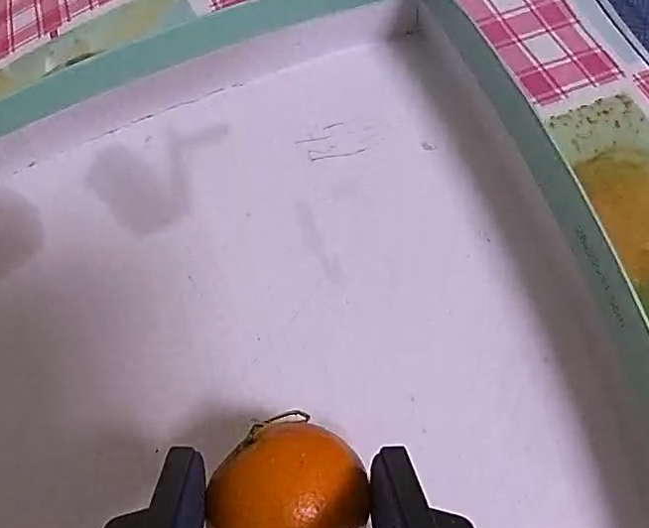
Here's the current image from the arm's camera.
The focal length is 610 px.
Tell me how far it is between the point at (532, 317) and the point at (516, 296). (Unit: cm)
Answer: 0.7 cm or so.
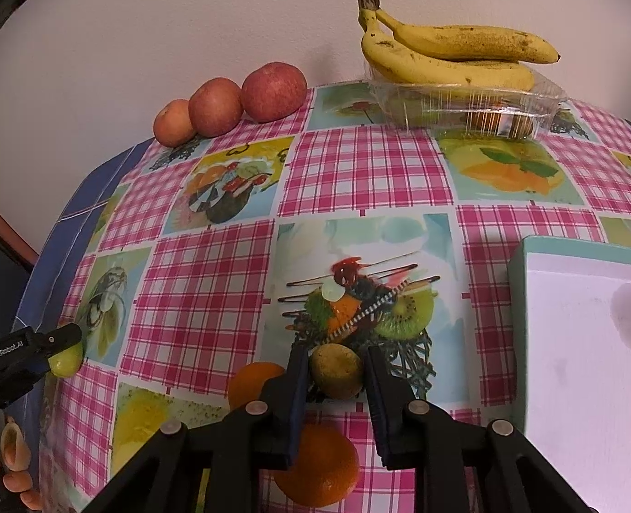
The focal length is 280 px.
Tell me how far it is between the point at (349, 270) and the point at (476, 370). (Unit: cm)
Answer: 9.1 cm or so.
